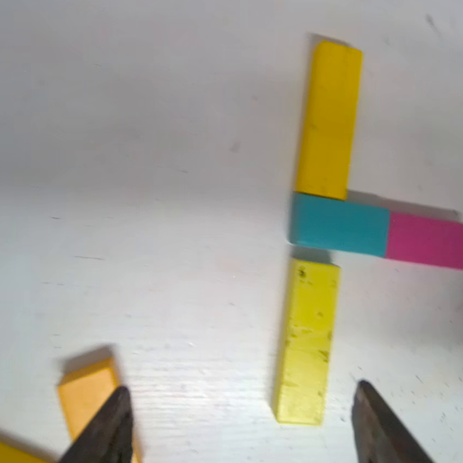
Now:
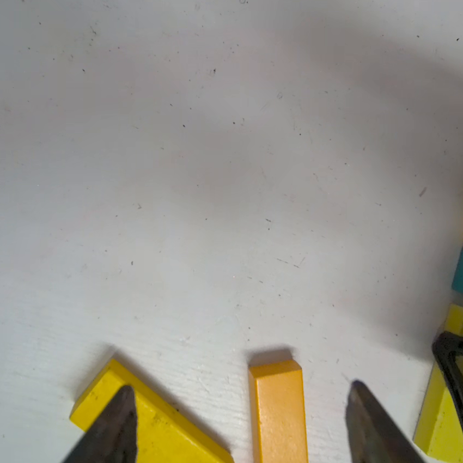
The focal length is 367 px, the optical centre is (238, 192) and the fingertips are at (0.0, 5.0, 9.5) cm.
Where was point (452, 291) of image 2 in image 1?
[289, 243]
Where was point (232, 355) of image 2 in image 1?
[42, 366]
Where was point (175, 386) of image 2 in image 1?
out of view
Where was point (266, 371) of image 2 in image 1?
[75, 375]
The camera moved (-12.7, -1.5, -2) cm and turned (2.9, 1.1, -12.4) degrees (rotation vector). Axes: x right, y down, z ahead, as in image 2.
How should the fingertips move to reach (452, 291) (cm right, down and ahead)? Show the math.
In image 1: (289, 243)
Lens distortion: small
Corrected for the turn = (289, 243) rotated by (-2.9, -1.1, 12.4) degrees = (268, 271)
Shift in x = 268 - 452 = -184 px
Pixels from centre = 268 - 238 = 30 px
Depth = (focal length * move right - pixels from centre * move ahead) / shift = (367 * (-12.7) - 30 * (-2)) / (-184) = (-4660.9 - (-60)) / (-184) = -4600.9 / (-184) = 25.0 cm
Right of the camera ≈ 14.7 cm
Down from the camera ≈ 6.3 cm
Offset = (right, down, depth) - fingertips = (14.7, 6.3, 25.0) - (0.0, 5.0, 9.5) = (14.7, 1.3, 15.5) cm
Between the fingers? no
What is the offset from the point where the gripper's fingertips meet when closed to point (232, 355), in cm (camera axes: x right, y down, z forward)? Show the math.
In image 1: (42, 366)
Lens distortion: small
Corrected for the turn = (42, 366) rotated by (-2.9, -1.1, 12.4) degrees = (-8, 342)
Shift in x = -8 - 232 = -240 px
Pixels from centre = -8 - 238 = -246 px
Depth = (focal length * move right - pixels from centre * move ahead) / shift = (367 * (-12.7) - (-246) * (-2)) / (-240) = (-4660.9 - 492) / (-240) = -5152.9 / (-240) = 21.5 cm
Right of the camera ≈ -0.3 cm
Down from the camera ≈ 9.0 cm
Offset = (right, down, depth) - fingertips = (-0.3, 9.0, 21.5) - (0.0, 5.0, 9.5) = (-0.3, 4.0, 12.0) cm
Between the fingers? no
